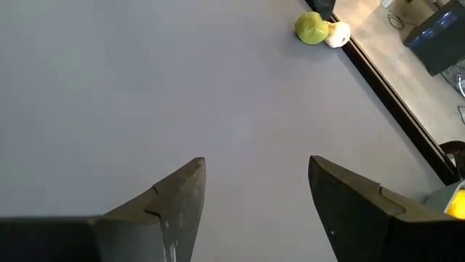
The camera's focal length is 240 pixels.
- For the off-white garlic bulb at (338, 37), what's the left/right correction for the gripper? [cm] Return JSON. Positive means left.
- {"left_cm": -17.2}
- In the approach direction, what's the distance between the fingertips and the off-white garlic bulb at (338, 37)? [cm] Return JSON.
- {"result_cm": 34.5}
